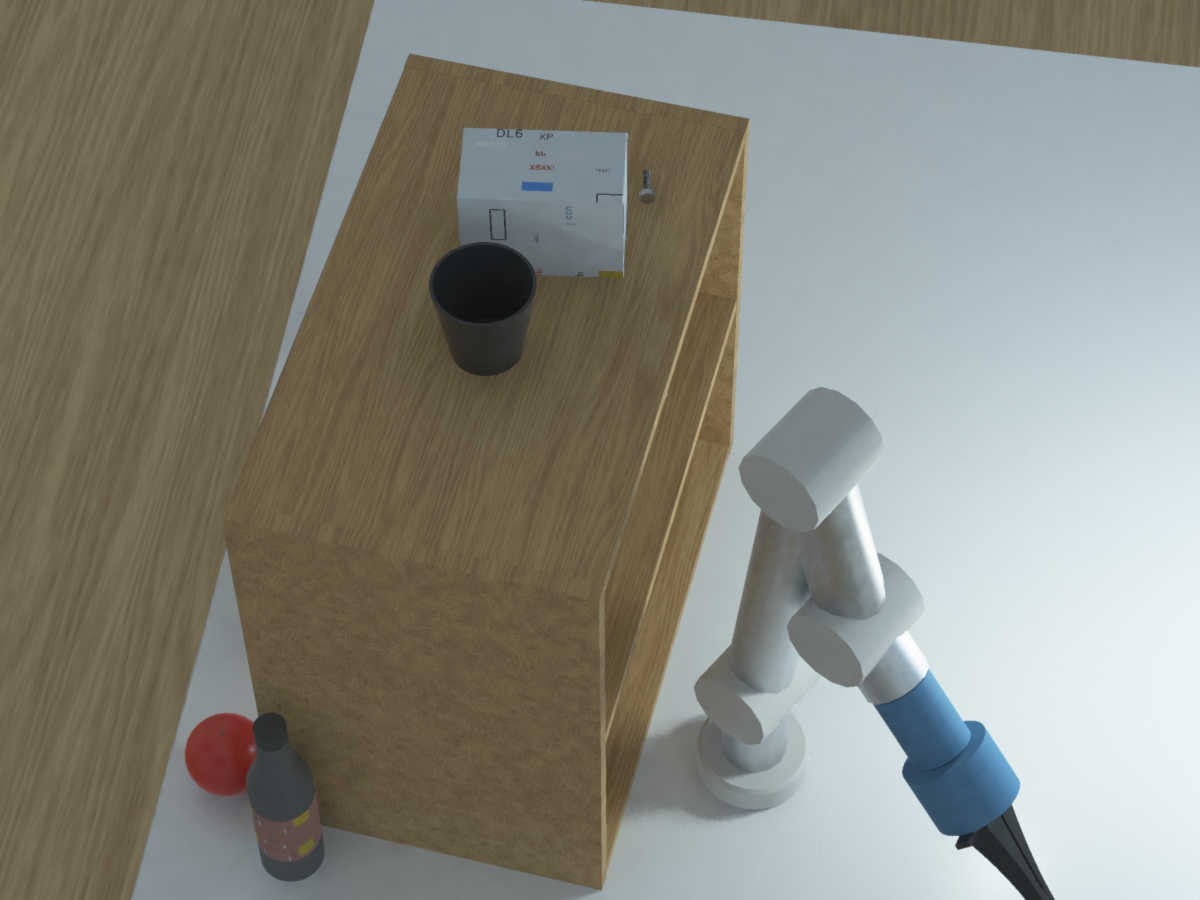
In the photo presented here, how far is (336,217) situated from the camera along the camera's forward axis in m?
3.315

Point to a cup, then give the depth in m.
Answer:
[484, 305], 2.592 m

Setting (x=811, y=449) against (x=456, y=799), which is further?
(x=456, y=799)

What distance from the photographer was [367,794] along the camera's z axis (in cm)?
280.8

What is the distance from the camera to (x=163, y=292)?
4322 mm

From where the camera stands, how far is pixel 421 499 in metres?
2.498

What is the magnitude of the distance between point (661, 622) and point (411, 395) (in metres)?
0.530

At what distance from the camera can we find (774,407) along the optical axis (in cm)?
316.3

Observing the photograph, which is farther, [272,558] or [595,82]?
[595,82]

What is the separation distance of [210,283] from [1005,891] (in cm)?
187.0

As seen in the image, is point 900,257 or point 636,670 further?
point 900,257

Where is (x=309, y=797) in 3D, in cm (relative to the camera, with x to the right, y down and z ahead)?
(-26.1, 31.2, 275.3)

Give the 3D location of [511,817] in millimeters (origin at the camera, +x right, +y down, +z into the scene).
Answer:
(-80, 332, 2772)

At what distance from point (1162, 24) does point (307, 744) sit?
2.339 metres

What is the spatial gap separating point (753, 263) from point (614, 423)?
0.769 m

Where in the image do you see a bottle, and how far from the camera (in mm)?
(283, 804), 2733 mm

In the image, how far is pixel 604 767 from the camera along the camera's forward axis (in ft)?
8.786

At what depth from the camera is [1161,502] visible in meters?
3.091

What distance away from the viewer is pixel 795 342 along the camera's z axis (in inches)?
126.47
